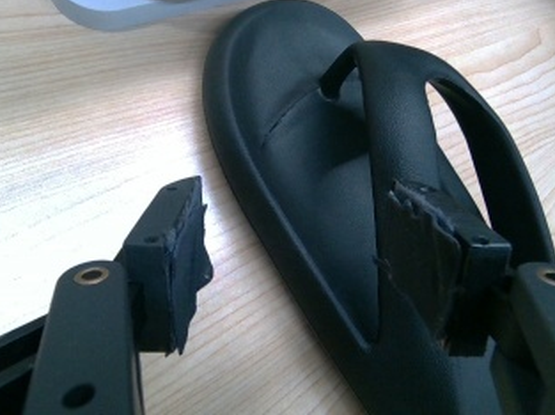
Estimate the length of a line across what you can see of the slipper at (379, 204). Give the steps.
Real size ≈ 11.5 cm
Endpoints: (277, 265), (506, 130)
Apparent size = √((506 - 277)² + (265 - 130)²) = 266 px
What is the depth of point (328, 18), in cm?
20.7
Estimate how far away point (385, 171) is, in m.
0.142
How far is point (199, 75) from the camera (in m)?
0.190
